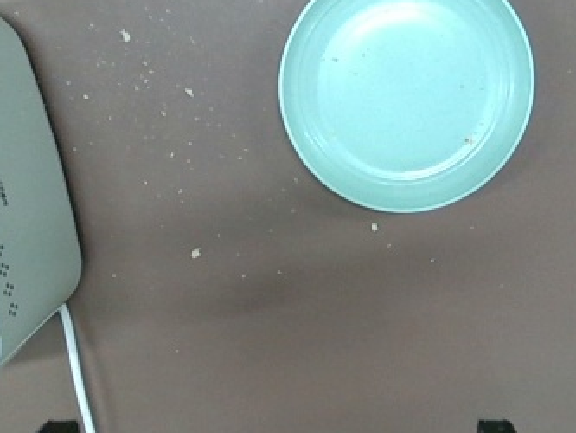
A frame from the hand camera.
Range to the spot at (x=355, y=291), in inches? 22.8in.
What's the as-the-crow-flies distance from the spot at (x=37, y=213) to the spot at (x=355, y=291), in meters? 0.262m.
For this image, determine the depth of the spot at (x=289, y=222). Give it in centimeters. 56.4cm.
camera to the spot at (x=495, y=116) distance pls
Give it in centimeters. 52.7cm.
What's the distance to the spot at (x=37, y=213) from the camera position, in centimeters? 47.9cm.
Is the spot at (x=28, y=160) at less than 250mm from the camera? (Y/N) N.
